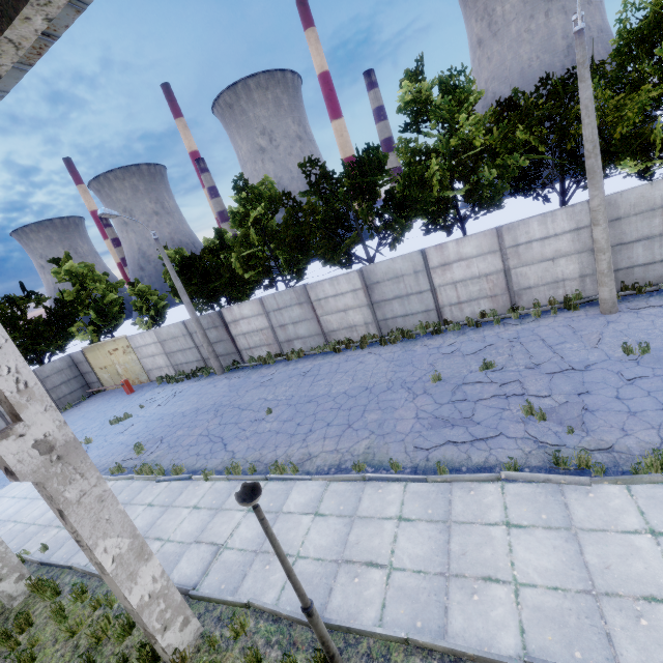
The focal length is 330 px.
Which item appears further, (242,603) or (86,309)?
(86,309)

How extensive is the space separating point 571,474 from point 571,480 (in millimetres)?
294

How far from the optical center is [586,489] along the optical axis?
606 cm

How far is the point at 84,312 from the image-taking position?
2995 centimetres

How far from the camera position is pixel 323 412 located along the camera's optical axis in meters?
11.9

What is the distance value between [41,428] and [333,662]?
5240mm

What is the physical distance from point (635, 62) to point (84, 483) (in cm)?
2147

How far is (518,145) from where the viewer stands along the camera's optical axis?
1555 cm

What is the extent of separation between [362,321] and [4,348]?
45.3 ft

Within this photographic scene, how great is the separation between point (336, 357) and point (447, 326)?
5431 mm

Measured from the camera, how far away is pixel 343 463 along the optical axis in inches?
354

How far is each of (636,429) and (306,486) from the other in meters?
7.45

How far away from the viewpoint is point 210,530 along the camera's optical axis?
27.1ft

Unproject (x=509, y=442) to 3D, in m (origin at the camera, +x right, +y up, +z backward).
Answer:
(4.12, -2.59, -7.70)

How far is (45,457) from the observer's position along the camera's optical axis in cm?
451

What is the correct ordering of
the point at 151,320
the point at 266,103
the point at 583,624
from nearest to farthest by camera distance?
the point at 583,624
the point at 151,320
the point at 266,103

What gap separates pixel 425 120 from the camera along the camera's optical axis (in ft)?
51.2

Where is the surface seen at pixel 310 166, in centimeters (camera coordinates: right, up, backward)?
(-106, 824, -1653)

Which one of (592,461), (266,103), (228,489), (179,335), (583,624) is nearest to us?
(583,624)

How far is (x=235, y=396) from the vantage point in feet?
53.4

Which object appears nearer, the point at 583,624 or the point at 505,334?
the point at 583,624

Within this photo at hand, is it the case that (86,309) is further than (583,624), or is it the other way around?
(86,309)

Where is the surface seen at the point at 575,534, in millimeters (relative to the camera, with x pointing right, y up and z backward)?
(4002, -3322, -5438)
